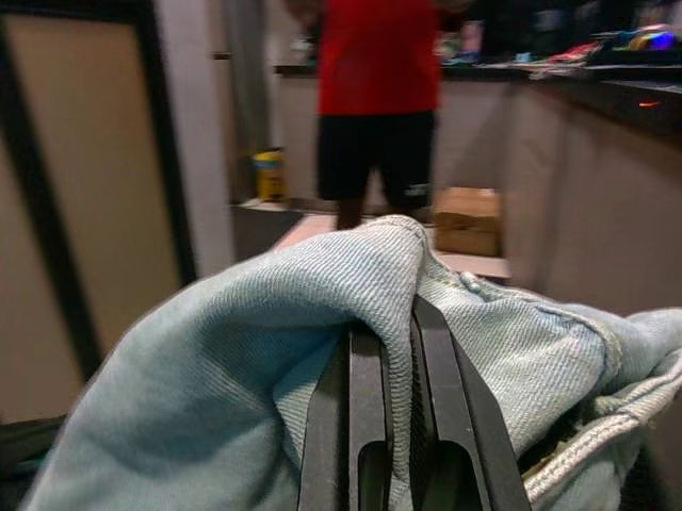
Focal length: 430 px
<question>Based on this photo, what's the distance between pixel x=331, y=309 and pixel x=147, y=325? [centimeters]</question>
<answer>5.9</answer>
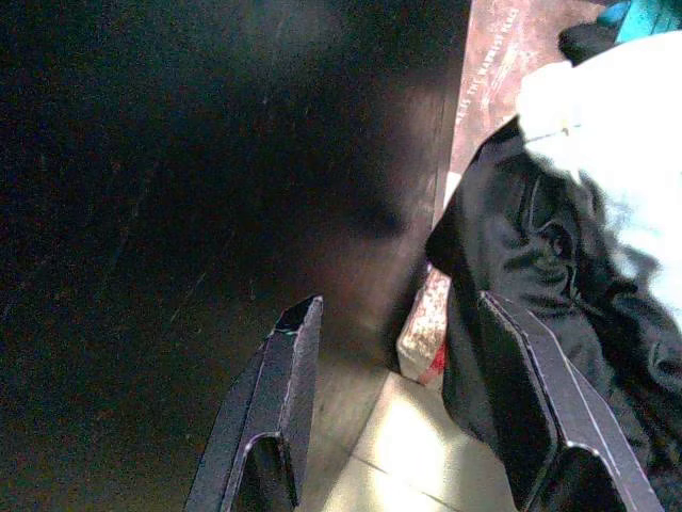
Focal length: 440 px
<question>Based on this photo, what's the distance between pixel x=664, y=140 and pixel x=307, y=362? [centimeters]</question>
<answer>19.6</answer>
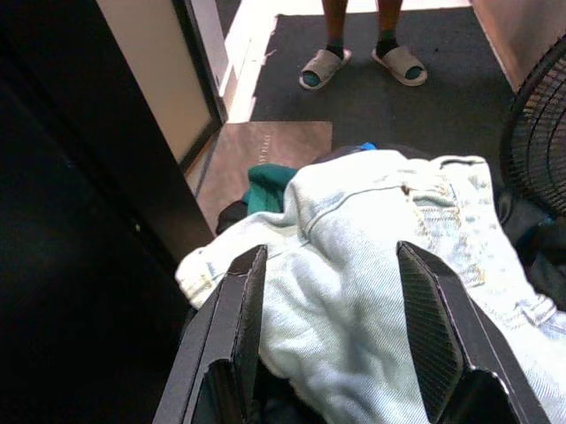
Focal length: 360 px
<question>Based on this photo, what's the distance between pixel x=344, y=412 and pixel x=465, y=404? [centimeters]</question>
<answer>14.3</answer>
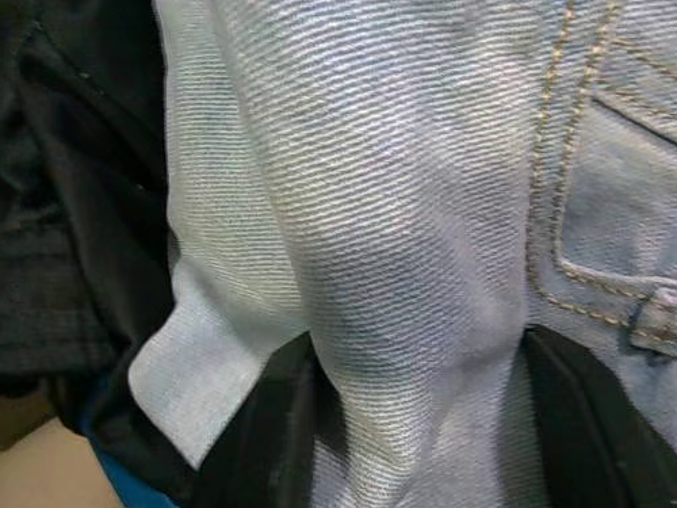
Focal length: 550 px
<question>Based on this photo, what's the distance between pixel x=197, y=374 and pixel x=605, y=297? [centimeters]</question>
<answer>9.2</answer>
